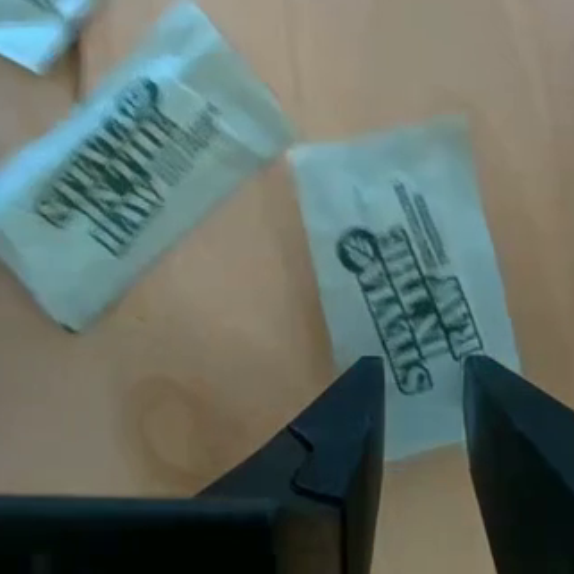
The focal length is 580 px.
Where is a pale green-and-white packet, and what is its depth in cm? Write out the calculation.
Pixel: (405, 303)
Edges: (376, 133), (446, 446)
Apparent size = √((446 − 376)² + (446 − 133)²) = 321 px
True size ≈ 6.1 cm
Distance = focal length × true size / apparent size = 580 × 6.1 / 321 = 11.0 cm
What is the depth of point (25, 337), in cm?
11.3
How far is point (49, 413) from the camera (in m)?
0.11
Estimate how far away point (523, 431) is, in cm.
7.2
